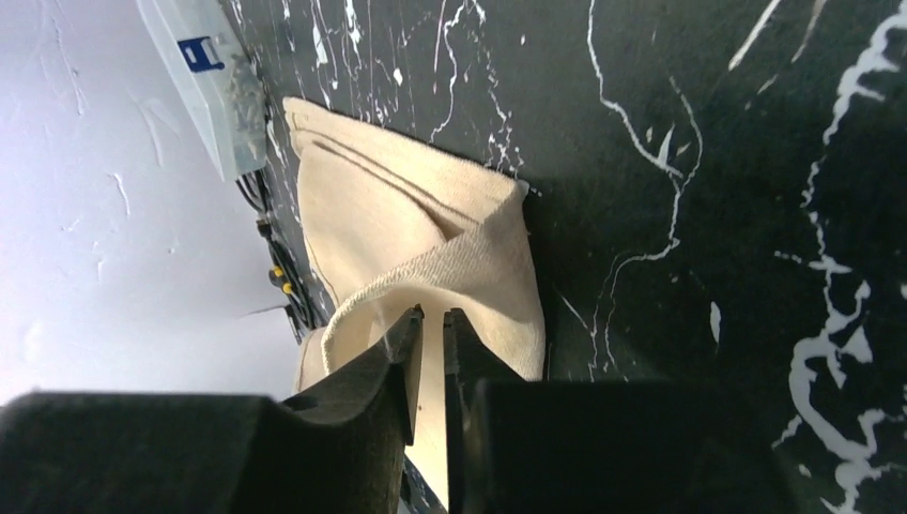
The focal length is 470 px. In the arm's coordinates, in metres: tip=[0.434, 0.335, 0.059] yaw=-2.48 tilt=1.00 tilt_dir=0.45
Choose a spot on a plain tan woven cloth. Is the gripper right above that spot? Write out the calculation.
Plain tan woven cloth: at (411, 216)
Going straight down, the gripper lands at: (521, 272)
Gap right in the picture ~ -0.068 m
Gap up in the picture ~ -0.013 m (as if seen from straight overhead; perspective puts the point's pixel above the landing spot)
Picture right, in the arm's axes = (cos(yaw), sin(yaw)) = (cos(-2.48), sin(-2.48)) = (-0.789, -0.614)
Picture up, in the arm's axes = (-sin(yaw), cos(yaw)) = (0.614, -0.789)
Move = gap right * picture right + gap up * picture up = -0.068 * (-0.789, -0.614) + (-0.013) * (0.614, -0.789) = (0.046, 0.052) m
New position = tip + move = (0.434, 0.335) + (0.046, 0.052) = (0.480, 0.387) m
Distance to move = sqrt(0.046**2 + 0.052**2) = 0.069 m
Lined up (within 0.02 m)? 0.069 >= 0.02, so no
